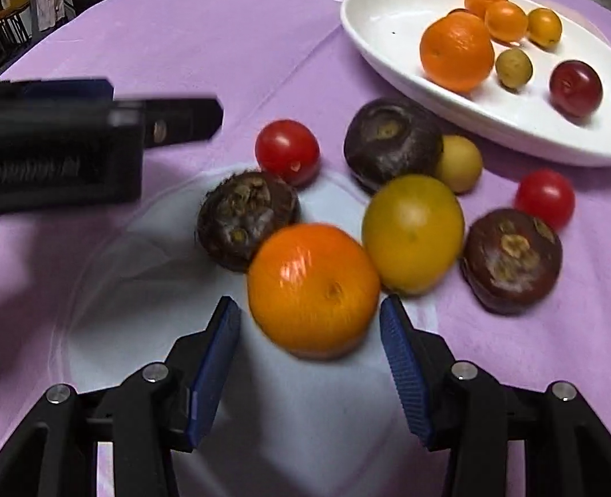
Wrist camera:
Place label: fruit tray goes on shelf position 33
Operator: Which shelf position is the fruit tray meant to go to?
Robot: Shelf position 33
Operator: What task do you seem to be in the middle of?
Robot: Picking up and sorting fruit
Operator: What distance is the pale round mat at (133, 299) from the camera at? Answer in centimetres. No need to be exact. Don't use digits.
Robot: thirteen centimetres
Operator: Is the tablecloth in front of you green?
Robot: No, the tablecloth is purple.
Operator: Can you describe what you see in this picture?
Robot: A gripper is positioned around an orange fruit among other colorful round fruits on a purple cloth, with a white dish of more fruit nearby.
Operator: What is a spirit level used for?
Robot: A spirit level is used to check whether a surface is perfectly horizontal or vertical.
